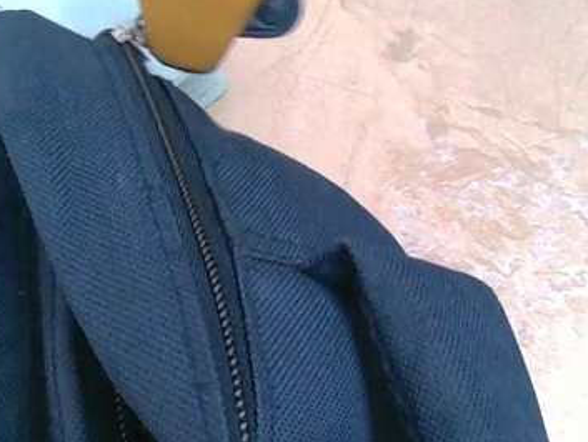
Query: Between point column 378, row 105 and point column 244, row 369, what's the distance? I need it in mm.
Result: Looks like 255mm.
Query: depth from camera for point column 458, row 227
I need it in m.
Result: Depth: 0.288m.
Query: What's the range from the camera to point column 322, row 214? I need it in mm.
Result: Approximately 120mm.
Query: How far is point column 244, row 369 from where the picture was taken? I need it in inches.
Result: About 3.6in from the camera.
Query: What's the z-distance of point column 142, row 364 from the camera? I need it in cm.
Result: That's 8.8cm.
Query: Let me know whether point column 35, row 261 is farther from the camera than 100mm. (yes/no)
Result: Yes.
